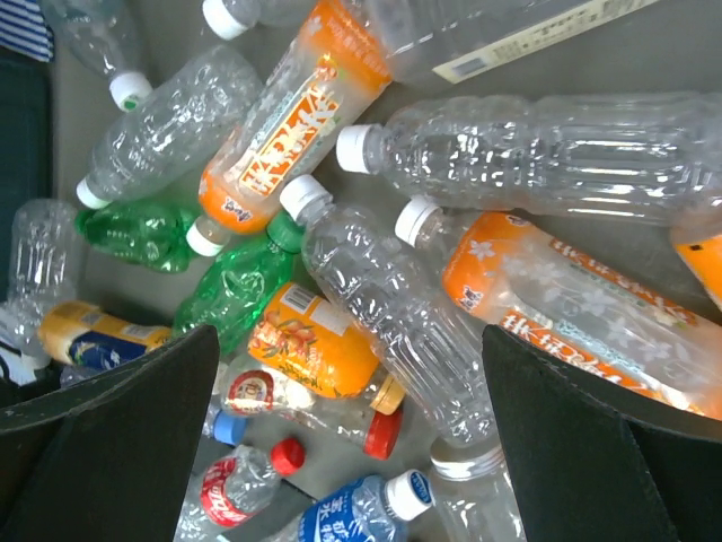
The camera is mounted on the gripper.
fingertip proximity the red cap near 287,454 or the flower-printed orange bottle near 332,73: the flower-printed orange bottle
